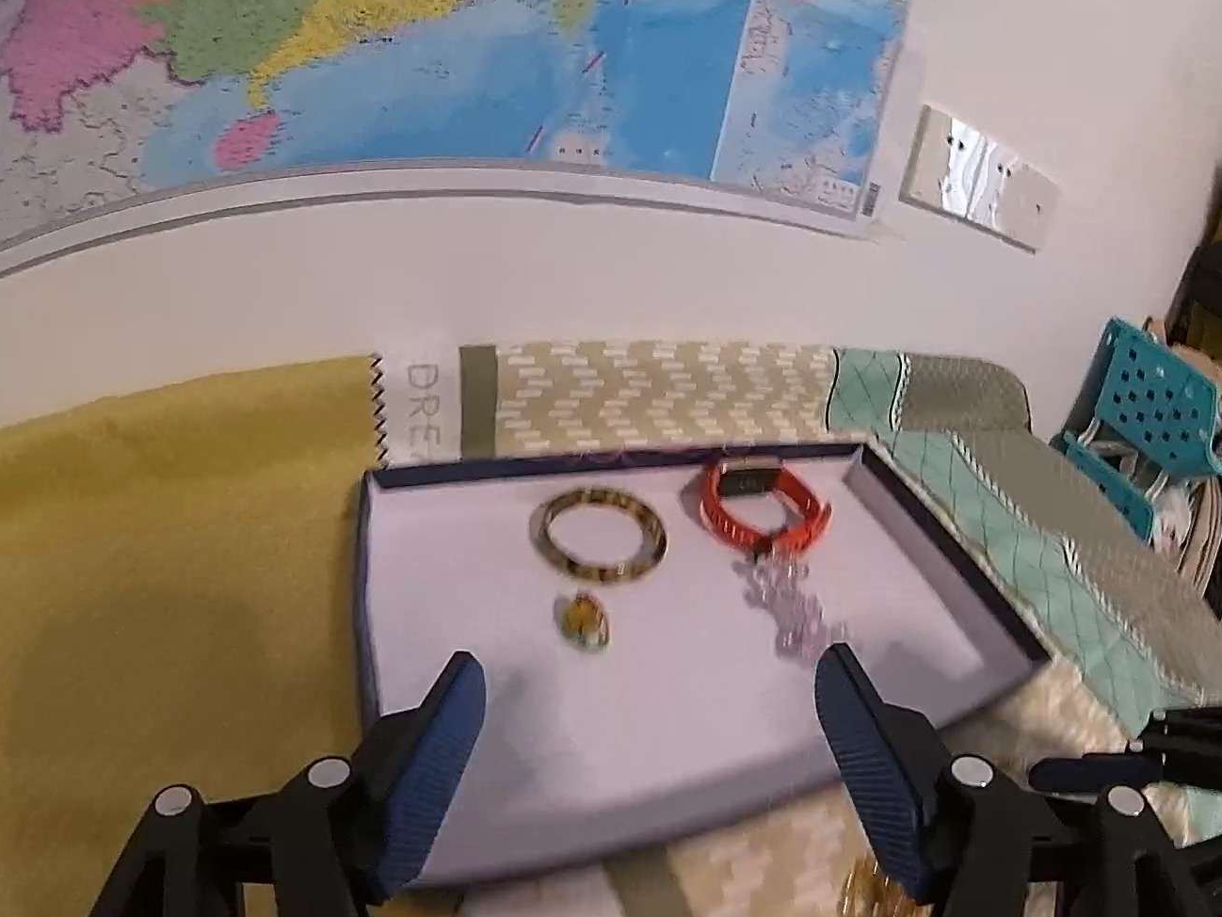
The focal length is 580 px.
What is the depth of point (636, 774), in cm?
19.2
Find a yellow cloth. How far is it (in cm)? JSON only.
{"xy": [213, 552], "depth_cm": 22.4}
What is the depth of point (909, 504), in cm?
32.3
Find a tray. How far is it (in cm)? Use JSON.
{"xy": [679, 731], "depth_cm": 21.0}
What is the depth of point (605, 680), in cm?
22.1
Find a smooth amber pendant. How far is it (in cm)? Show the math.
Location: (585, 624)
Edge pixels: (569, 600), (602, 649)
Size in pixels = √((602 − 569)² + (649 − 600)²) = 59 px
Physical size ≈ 2.4 cm
Depth = focal length × physical size ÷ size in pixels = 580 × 2.4 ÷ 59 = 23.6 cm
